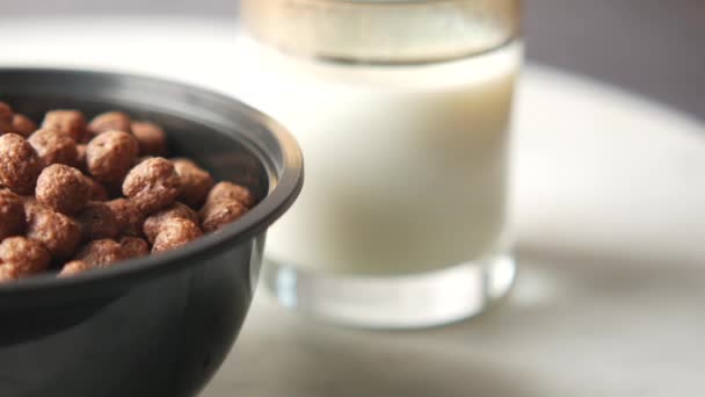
Do you know how wide the chocolate cereal ball seen at [152, 185] is?
Side to side, the width of the chocolate cereal ball seen at [152, 185] is about 1.1 centimetres.
I'd like the real length of the glass base seen at [394, 294], please.
The true length of the glass base seen at [394, 294], not its pixel size, is 6.1 centimetres.
How wide does the white milk seen at [390, 159] measure?
The real width of the white milk seen at [390, 159] is roughly 7.1 centimetres.
i need the depth for the white milk seen at [390, 159]
Seen from the camera, the white milk seen at [390, 159] lies at a depth of 38.8 centimetres.
